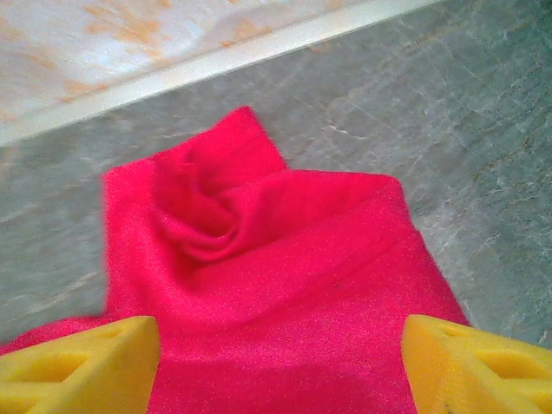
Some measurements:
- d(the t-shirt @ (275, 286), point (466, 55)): 192mm.
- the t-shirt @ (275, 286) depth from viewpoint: 191mm.
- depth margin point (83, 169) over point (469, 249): 54mm.
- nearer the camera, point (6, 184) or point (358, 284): Point (358, 284).
